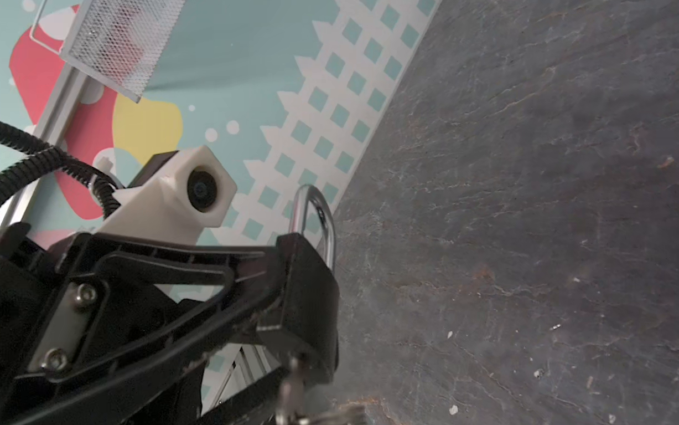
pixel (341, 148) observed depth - 689 mm
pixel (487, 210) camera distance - 376 mm
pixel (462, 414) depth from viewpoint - 304 mm
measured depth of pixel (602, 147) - 319 mm
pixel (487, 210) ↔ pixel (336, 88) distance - 382 mm
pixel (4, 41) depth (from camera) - 449 mm
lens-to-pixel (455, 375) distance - 325 mm
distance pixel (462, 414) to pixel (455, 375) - 29 mm
